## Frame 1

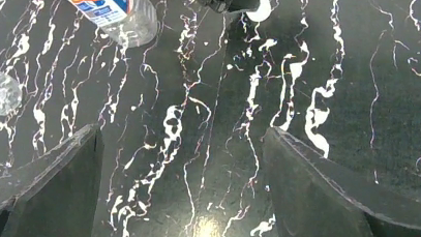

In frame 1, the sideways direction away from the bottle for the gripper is right.
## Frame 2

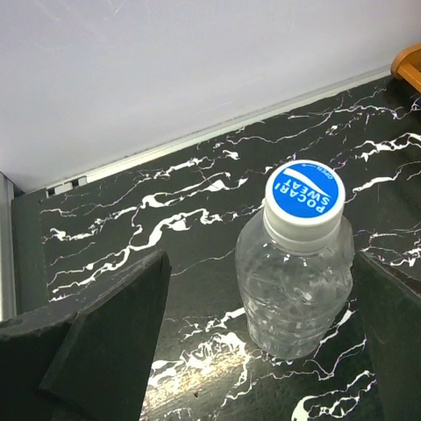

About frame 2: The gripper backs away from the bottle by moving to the left.
